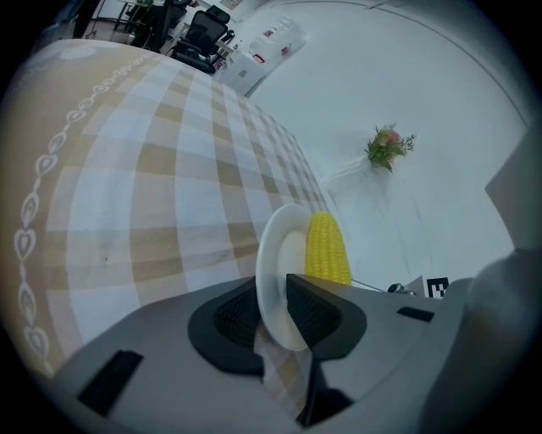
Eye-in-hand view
Find the distance between point (186, 125) and point (345, 153). I need it in mm. Answer: That's roughly 596 millimeters.
Find the distance between point (286, 108) and point (259, 207). I need it in mm. Answer: That's roughly 846 millimeters.
Find the distance between point (174, 236) and point (243, 153). I need it in mm. Answer: That's roughly 148 millimeters.
Depth-wise, which is further back, point (174, 236) or point (186, 125)? Answer: My answer is point (186, 125).
Which lies at the greater depth: point (259, 207) or point (372, 181)? Answer: Point (372, 181) sits farther back.
camera to point (345, 153) distance pls
I need it in mm. Answer: 498 millimeters, roughly.
